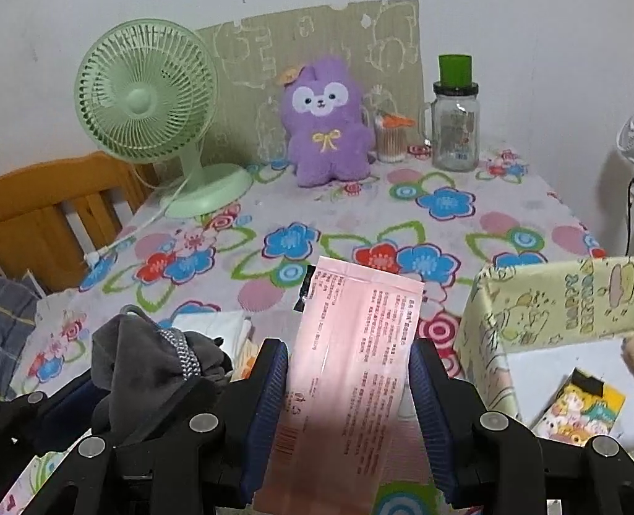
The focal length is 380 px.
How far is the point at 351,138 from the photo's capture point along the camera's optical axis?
0.578 meters

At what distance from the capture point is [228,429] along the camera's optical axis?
3.09 inches

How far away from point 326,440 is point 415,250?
13.76 inches

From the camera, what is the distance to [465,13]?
0.545 metres

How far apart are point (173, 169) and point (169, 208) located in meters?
0.178

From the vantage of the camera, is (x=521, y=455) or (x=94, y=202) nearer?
(x=521, y=455)

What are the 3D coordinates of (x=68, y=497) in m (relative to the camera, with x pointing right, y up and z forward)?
(-0.052, -0.048, 0.054)

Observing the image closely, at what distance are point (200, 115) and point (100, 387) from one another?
0.461m

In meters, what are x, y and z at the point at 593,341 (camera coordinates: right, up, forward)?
(0.235, -0.074, 0.258)

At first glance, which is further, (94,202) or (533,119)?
(94,202)

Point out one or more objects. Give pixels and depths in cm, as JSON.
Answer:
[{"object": "small cartoon packet", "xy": [582, 408], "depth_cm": 20.2}, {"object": "flat pink packet", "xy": [351, 381], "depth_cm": 11.7}]

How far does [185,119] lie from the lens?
482 mm

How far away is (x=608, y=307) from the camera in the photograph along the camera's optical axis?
239 mm

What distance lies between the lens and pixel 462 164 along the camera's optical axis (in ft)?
1.864

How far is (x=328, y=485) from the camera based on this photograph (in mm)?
105

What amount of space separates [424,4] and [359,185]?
1.171 ft

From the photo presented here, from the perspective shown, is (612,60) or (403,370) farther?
(612,60)

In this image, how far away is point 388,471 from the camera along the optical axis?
23.7 cm
